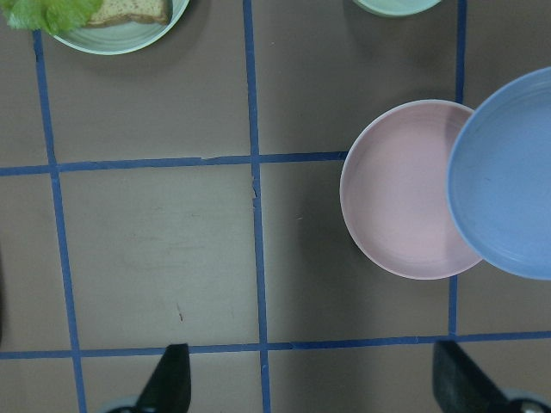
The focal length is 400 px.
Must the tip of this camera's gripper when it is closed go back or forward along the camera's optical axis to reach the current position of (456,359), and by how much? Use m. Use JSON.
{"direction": "back", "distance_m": 0.031}

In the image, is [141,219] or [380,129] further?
[141,219]

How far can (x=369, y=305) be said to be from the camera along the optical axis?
498mm

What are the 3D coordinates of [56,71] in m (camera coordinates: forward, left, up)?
(0.454, 0.253, 0.156)

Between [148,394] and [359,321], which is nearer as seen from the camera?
[148,394]

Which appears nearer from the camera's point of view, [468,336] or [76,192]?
[76,192]

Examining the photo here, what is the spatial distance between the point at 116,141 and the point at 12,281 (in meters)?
0.220

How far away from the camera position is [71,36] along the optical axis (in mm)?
435

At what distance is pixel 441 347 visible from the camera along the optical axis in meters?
0.141

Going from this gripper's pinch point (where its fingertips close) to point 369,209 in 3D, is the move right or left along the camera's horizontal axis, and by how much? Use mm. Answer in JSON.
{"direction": "right", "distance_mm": 96}

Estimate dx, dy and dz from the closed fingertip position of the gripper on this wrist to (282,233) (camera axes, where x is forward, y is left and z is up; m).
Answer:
(0.324, 0.006, 0.027)

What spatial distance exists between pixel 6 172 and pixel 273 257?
1.088ft

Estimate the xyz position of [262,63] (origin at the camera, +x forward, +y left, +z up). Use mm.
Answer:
(455, 18, 165)

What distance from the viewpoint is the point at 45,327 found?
0.501 meters

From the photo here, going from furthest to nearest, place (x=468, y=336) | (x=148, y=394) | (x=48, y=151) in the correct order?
(x=468, y=336), (x=48, y=151), (x=148, y=394)

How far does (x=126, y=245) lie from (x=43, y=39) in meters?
0.253

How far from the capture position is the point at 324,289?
1.625 feet

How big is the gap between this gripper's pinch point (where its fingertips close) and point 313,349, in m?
0.369

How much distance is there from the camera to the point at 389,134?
1.488 feet

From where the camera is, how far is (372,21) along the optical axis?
17.66 inches

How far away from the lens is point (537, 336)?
0.505 meters

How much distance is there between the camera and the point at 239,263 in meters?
0.490

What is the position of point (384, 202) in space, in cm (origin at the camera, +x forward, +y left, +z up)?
(47.0, -12.6, 0.7)

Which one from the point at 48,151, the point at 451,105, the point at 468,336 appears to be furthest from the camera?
the point at 468,336

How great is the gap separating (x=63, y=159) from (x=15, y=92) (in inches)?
3.62

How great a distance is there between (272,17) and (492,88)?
26.4cm

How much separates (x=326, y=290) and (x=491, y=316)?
21.0 centimetres
